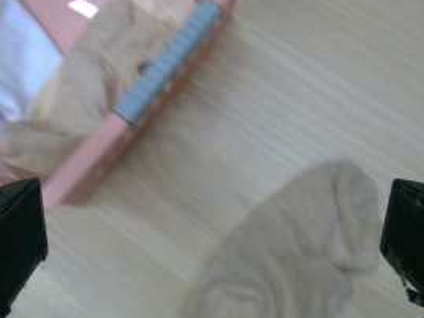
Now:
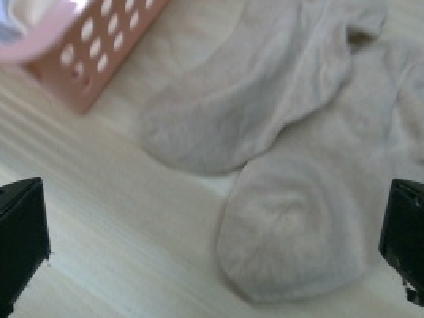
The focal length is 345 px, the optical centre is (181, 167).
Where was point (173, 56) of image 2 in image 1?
[159, 160]
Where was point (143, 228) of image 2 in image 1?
[122, 307]
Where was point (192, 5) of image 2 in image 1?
[179, 116]
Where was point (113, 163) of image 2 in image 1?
[102, 250]
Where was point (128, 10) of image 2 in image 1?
[126, 139]
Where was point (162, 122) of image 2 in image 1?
[145, 218]
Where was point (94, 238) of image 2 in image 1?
[82, 312]
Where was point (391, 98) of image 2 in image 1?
[334, 215]
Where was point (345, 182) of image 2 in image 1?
[289, 283]
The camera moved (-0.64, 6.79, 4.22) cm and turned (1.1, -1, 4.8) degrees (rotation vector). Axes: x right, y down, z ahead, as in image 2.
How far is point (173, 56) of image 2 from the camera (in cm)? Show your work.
Match in image 1: (159, 160)
Lens distortion: small
Corrected for the turn = (159, 160) rotated by (-1.1, 1, -4.8) degrees = (165, 168)
Disparity in y = 168 - 56 = 112 px
Pixels from centre = 168 - 167 = 1 px
Depth = (focal length * move down - pixels from centre * move ahead) / disparity = (345 * 6.79 - 1 * 4.22) / 112 = (2342.55 - 4.22) / 112 = 2338.33 / 112 = 20.9 cm
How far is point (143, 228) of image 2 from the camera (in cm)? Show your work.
Match in image 1: (122, 307)
Lens distortion: small
Corrected for the turn = (122, 307) rotated by (-1.1, 1, -4.8) degrees = (140, 319)
Disparity in y = 319 - 228 = 91 px
Pixels from centre = 319 - 167 = 152 px
Depth = (focal length * move down - pixels from centre * move ahead) / disparity = (345 * 6.79 - 152 * 4.22) / 91 = (2342.55 - 641.44) / 91 = 1701.11 / 91 = 18.7 cm
